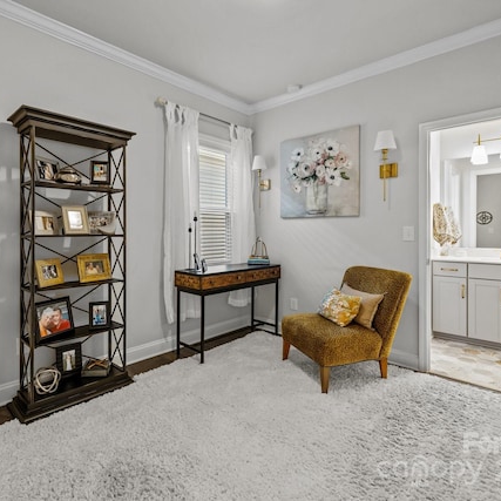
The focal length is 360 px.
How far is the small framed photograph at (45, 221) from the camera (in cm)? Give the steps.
Edge pixels: (45, 211), (45, 235)
True size: about 16.0 cm
Size in pixels = 235 - 211 = 24 px
Depth = focal length * true size / size in pixels = 360 * 16.0 / 24 = 240.0 cm
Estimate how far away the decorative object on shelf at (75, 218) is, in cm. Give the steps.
Edge pixels: (75, 205), (75, 234)
True size: about 20.1 cm
Size in pixels = 234 - 205 = 29 px
Depth = focal length * true size / size in pixels = 360 * 20.1 / 29 = 249.5 cm
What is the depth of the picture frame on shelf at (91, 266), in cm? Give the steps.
Edge pixels: (77, 267), (110, 267)
True size: about 24.5 cm
Size in pixels = 110 - 77 = 33 px
Depth = focal length * true size / size in pixels = 360 * 24.5 / 33 = 267.3 cm
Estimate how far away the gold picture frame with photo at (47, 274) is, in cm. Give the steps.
Edge pixels: (47, 258), (51, 286)
True size: about 18.8 cm
Size in pixels = sqrt((51 - 47)^2 + (286 - 258)^2) = 28 px
Depth = focal length * true size / size in pixels = 360 * 18.8 / 28 = 241.7 cm
